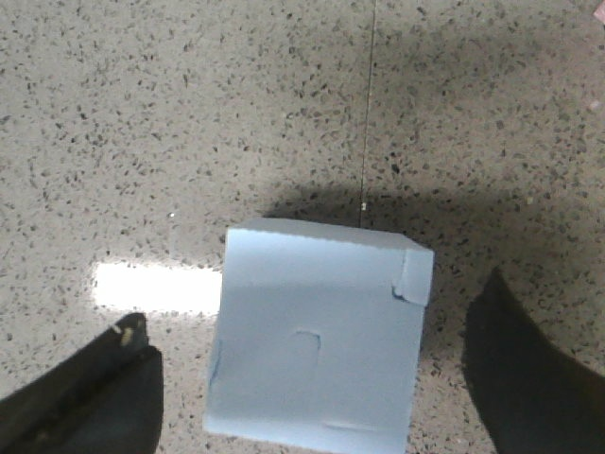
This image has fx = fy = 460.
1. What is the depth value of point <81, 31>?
20 centimeters
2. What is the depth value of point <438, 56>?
19 centimeters
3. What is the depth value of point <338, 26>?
19 centimeters
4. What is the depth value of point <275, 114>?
19 centimeters
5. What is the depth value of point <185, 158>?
20 centimeters
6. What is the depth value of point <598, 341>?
19 centimeters
